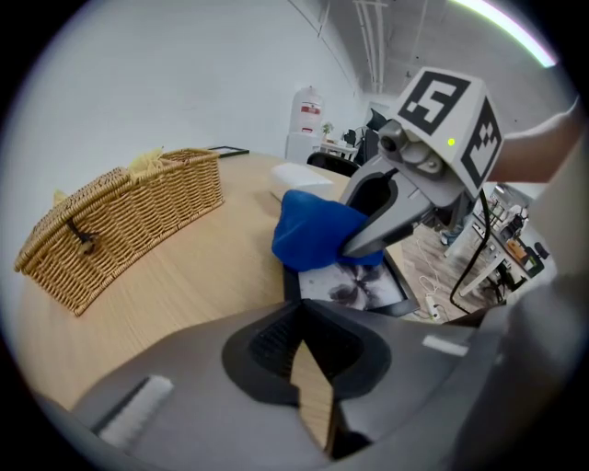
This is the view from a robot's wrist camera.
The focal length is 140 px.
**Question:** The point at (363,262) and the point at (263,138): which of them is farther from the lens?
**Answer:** The point at (263,138).

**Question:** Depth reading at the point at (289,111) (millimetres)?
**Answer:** 1114 mm.

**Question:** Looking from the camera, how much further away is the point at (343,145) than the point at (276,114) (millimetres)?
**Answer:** 818 mm.

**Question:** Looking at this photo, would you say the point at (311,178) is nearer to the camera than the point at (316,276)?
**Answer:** No.

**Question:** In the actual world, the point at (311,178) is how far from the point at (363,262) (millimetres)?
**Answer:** 159 mm.

